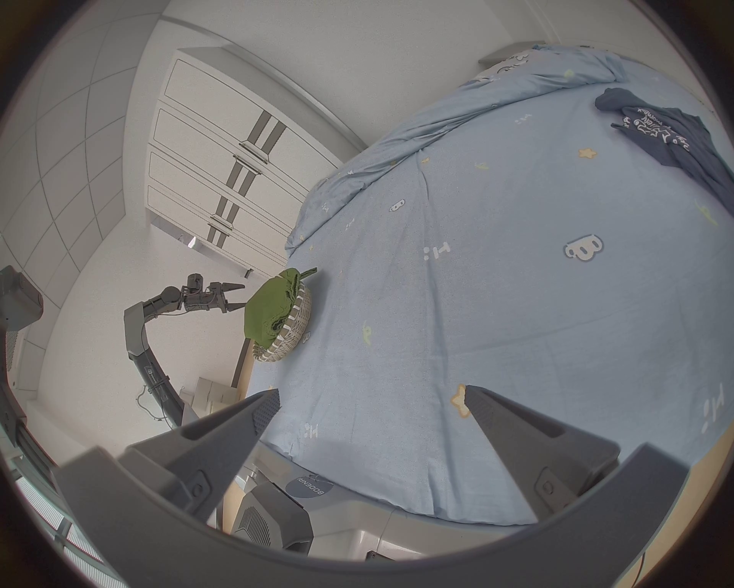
how much farther is point (411,193) compared to point (403,290)
Answer in a sentence. That's about 137 millimetres.
Between point (472,157) and point (307,153), which is nearer the lens? Answer in a sentence. It looks like point (472,157) is nearer.
What's the range from the camera to point (437,441)? Tell me briefly. About 195 millimetres.
farther from camera: point (416,250) or point (513,298)? Answer in a sentence. Point (416,250), it's more distant.
Kindly provide the distance between point (403,290) and point (437,441). Answer in a sentence. I get 241 millimetres.
